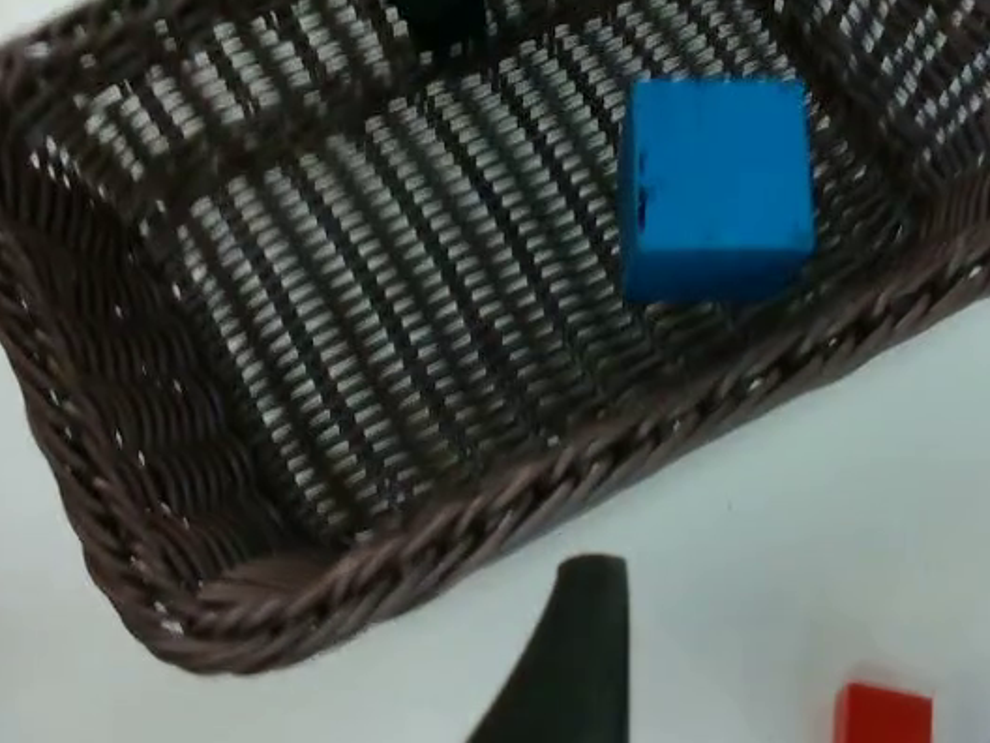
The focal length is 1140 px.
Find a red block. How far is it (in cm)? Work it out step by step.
Pixel: (870, 713)
Edges: (837, 712), (930, 712)
Apparent span = 930 − 837 = 93 px
Actual span ≈ 3.1 cm
Distance = focal length × actual span ÷ apparent span = 1140 × 3.1 ÷ 93 = 38.0 cm
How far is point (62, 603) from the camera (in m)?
0.426
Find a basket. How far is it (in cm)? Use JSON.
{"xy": [323, 340], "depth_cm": 44.9}
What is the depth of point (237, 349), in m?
0.445
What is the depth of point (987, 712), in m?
0.423
